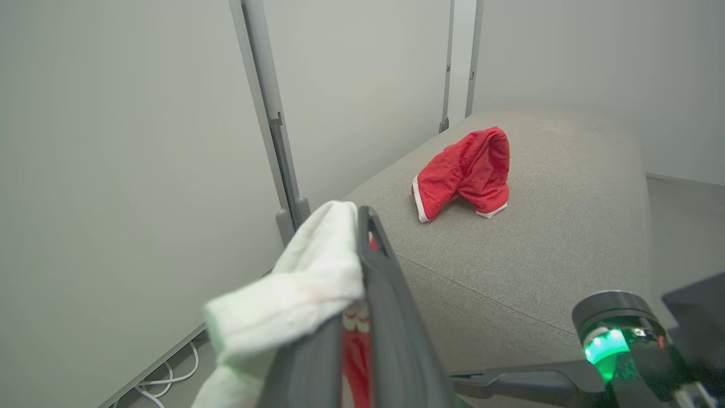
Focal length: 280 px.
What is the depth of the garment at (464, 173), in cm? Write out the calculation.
Real size ≈ 16.3 cm
Endpoints: (414, 177), (508, 171)
Apparent size = √((508 − 414)² + (177 − 171)²) = 94 px
Distance from the camera = focal length × real size / apparent size = 280 × 16.3 / 94 = 48.6 cm
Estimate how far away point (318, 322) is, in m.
0.061
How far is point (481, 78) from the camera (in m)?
1.376
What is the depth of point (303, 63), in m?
0.722
